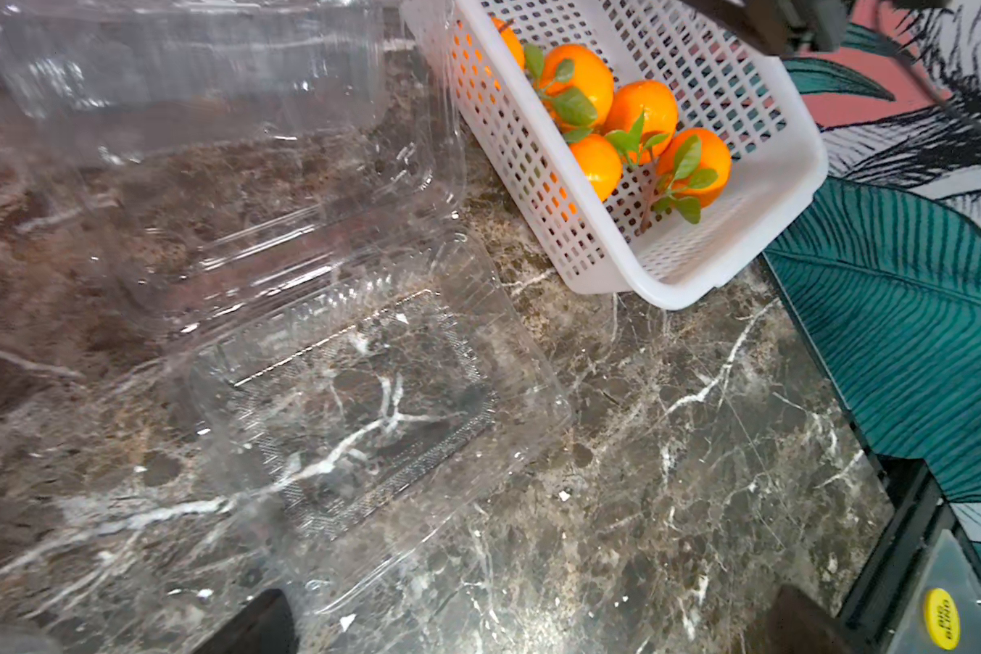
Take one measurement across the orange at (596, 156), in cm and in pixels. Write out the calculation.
Physical size ≈ 3.9 cm
Opposite edges: (586, 137), (615, 188)
Size in the image = sqrt((615 - 586)^2 + (188 - 137)^2) = 59 px
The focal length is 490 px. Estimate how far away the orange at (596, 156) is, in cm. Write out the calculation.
Distance = focal length * physical size / size in the image = 490 * 3.9 / 59 = 32.4 cm
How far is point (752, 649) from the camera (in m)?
0.375
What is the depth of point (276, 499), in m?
0.260
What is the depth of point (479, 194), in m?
0.367
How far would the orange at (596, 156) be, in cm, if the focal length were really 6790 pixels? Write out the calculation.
Distance = focal length * physical size / size in the image = 6790 * 3.9 / 59 = 448.8 cm
